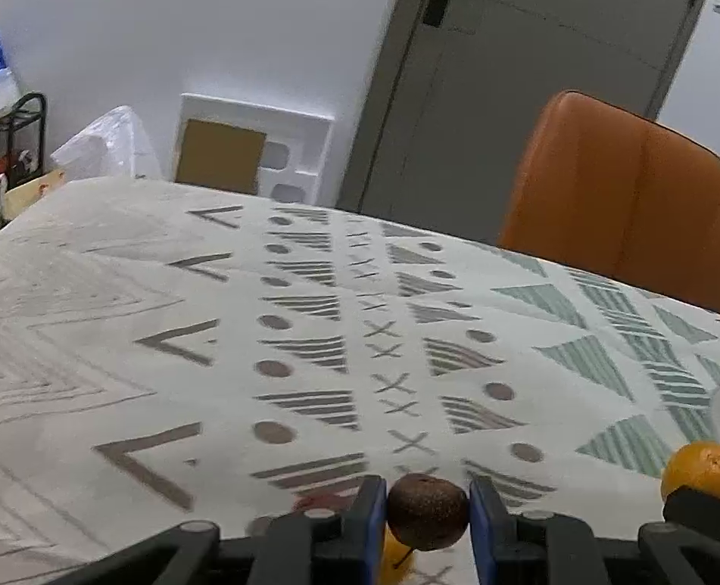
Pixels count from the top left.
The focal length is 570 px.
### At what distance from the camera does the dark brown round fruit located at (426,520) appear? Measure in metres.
around 0.13 metres

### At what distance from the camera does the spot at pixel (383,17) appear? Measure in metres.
around 1.44 metres

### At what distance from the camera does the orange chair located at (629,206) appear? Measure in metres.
around 0.74 metres

